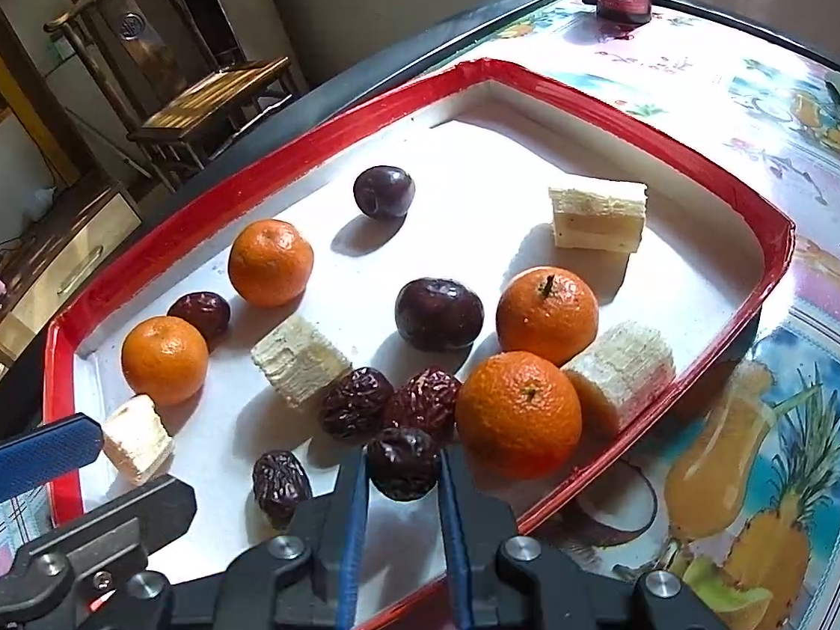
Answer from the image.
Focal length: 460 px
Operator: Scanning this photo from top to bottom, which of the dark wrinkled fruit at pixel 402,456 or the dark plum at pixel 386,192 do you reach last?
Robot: the dark wrinkled fruit
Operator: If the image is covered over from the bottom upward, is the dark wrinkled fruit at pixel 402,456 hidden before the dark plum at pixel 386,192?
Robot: yes
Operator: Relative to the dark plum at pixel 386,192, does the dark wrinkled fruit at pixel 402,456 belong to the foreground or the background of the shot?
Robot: the foreground
